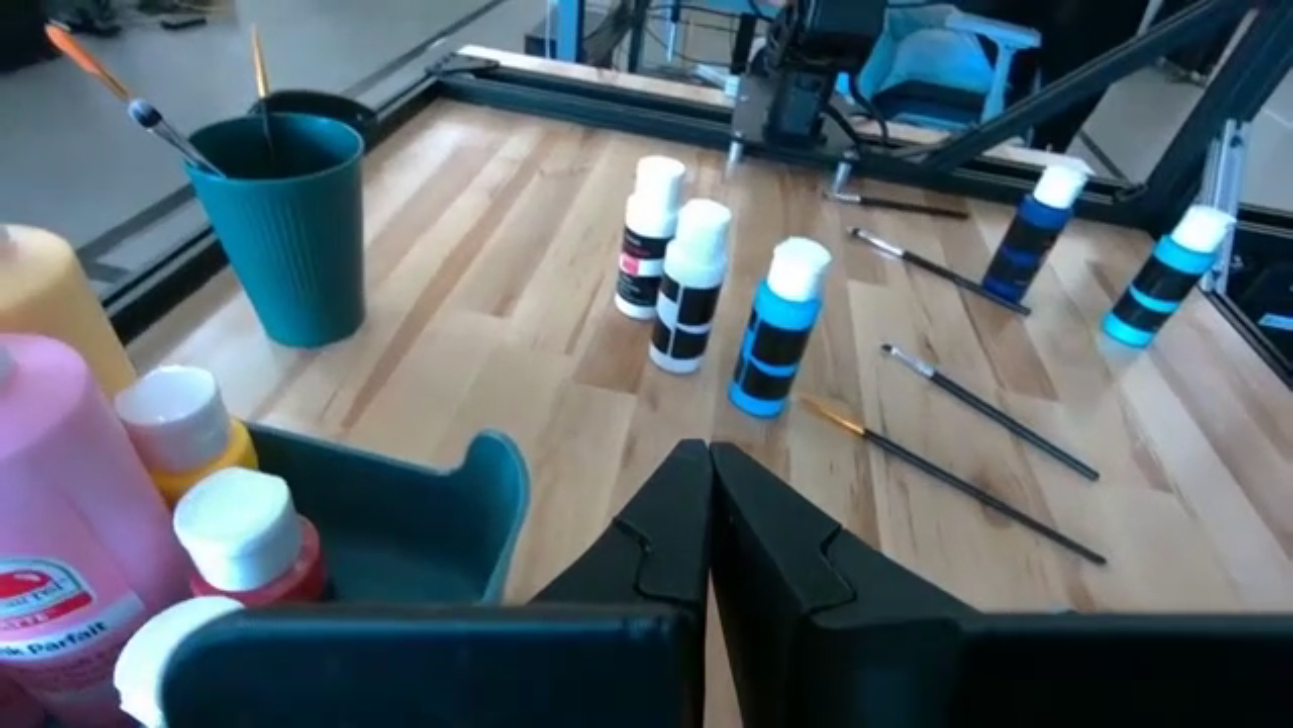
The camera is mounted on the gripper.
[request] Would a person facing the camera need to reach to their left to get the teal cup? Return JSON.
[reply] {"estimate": "no"}
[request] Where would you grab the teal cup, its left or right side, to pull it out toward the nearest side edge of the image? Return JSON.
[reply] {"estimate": "left"}
